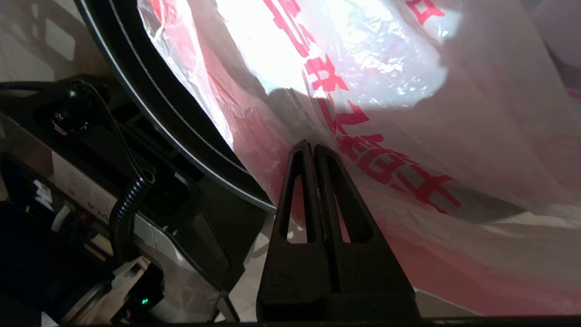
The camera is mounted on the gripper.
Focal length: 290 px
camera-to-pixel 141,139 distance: 15.2 inches
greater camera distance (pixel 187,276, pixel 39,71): pixel 39,71
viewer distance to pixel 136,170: 11.7 inches
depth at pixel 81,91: 12.8 inches
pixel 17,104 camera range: 13.1 inches
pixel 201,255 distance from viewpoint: 15.3 inches
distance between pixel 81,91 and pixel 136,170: 4.7 inches
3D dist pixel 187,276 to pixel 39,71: 24.2 inches
